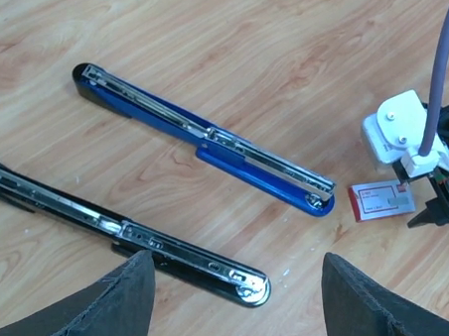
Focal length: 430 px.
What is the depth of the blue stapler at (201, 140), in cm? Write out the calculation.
Actual size ≈ 3.5 cm
Endpoints: (195, 153), (211, 122)
Apparent size = √((211 - 195)² + (153 - 122)²) = 35 px
Distance = focal length × actual size / apparent size = 430 × 3.5 / 35 = 43.0 cm
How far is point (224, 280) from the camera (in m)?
0.387
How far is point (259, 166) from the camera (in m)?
0.430
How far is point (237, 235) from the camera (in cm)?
42.5
